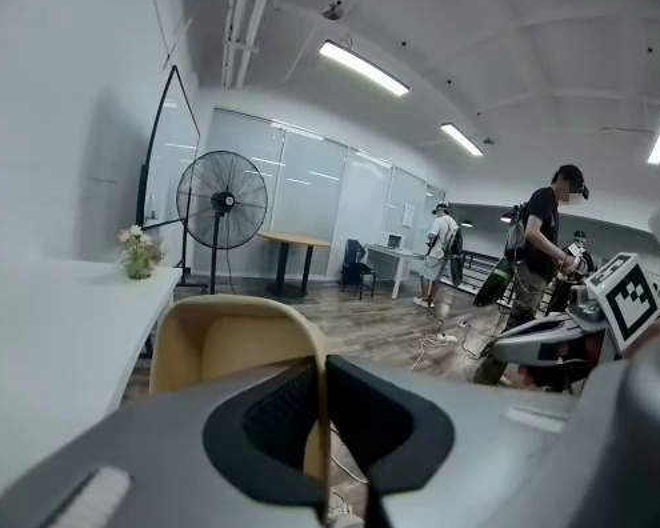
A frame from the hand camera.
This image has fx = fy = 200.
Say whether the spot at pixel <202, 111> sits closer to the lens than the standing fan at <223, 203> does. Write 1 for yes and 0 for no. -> 0
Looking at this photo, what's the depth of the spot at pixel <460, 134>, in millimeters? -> I'd say 2712 millimeters.
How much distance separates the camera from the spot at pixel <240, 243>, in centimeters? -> Its depth is about 164.7 centimeters.
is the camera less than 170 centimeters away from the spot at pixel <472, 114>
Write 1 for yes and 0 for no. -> 0
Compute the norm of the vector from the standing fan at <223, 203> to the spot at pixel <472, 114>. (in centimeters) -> The distance is about 482.1 centimeters.
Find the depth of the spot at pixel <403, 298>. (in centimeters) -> The depth is 336.6 centimeters.
